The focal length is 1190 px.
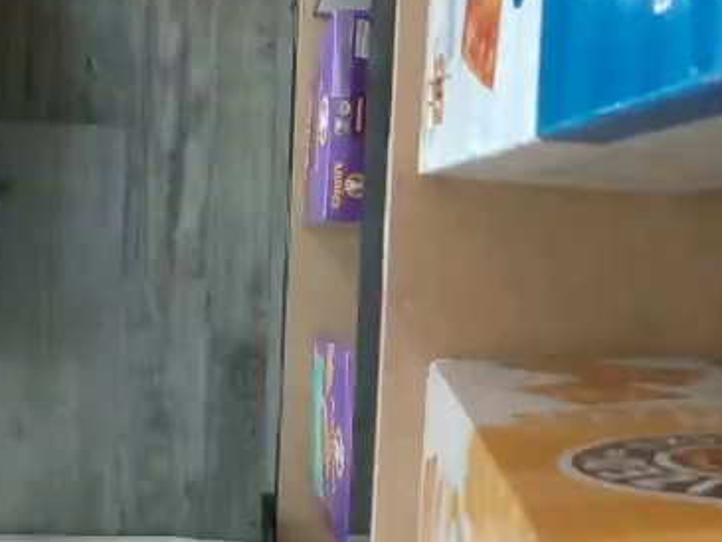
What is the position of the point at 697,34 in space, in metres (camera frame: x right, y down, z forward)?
(0.037, -0.026, 0.127)

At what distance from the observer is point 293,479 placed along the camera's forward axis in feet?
3.243

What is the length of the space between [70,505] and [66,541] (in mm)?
34

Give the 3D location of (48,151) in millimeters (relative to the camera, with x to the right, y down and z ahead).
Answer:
(-261, -101, 1028)

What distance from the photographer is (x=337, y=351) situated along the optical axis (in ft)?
2.729

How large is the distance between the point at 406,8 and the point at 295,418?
685 millimetres

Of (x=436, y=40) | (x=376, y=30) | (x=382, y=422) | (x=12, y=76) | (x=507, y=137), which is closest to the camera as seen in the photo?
(x=507, y=137)

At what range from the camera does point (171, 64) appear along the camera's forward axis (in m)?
1.037

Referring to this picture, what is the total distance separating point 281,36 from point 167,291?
24.2 cm

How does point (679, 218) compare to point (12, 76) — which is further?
point (12, 76)

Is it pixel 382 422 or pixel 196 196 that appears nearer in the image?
pixel 382 422

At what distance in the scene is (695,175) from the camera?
0.259 meters

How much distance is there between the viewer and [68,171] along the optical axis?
1030 mm

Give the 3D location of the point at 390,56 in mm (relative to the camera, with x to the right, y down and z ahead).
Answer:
(9, -66, 362)

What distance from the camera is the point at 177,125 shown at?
1.039m

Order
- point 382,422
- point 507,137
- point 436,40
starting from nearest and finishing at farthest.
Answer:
point 507,137 < point 436,40 < point 382,422

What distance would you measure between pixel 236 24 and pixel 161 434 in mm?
357

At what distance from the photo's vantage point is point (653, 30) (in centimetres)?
14.2

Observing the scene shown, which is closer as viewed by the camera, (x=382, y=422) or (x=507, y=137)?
(x=507, y=137)

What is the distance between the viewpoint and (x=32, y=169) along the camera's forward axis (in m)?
1.027

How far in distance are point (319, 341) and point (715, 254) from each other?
2.067ft

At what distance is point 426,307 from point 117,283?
74.1 centimetres

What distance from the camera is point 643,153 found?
0.213m
